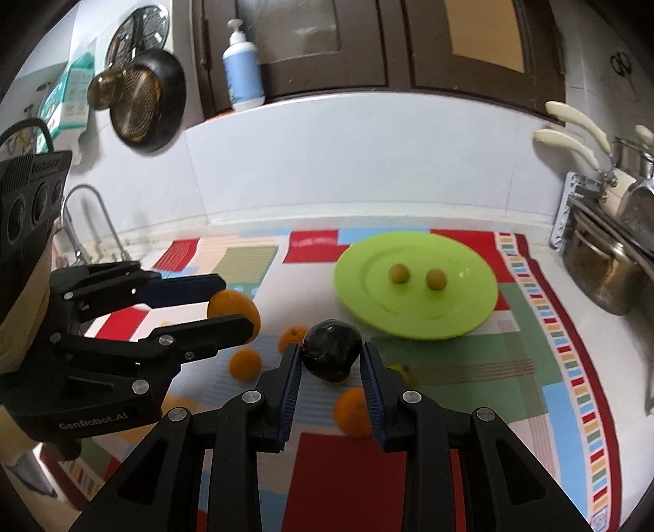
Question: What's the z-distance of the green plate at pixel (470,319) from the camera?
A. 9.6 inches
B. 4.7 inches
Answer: A. 9.6 inches

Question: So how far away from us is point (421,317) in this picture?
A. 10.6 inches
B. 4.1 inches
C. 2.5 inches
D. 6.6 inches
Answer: A. 10.6 inches

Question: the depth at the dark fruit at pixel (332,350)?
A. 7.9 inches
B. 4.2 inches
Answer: B. 4.2 inches

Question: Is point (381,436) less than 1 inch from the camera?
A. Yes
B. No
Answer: B. No

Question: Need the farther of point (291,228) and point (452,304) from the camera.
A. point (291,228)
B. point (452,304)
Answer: A. point (291,228)

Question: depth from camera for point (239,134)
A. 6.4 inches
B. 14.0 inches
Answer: B. 14.0 inches

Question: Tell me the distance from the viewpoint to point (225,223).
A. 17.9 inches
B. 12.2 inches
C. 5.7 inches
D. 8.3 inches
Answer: A. 17.9 inches

